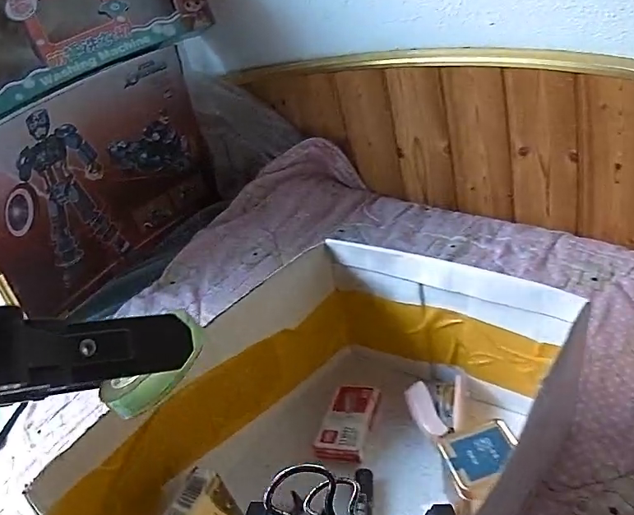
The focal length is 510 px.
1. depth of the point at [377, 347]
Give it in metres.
around 0.442 m
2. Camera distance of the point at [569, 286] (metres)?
around 0.495 m
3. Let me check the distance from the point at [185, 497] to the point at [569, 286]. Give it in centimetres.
around 42.9 cm
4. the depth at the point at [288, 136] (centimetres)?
around 83.5 cm
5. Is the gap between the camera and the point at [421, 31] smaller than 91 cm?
yes
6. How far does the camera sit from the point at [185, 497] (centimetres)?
around 29.9 cm
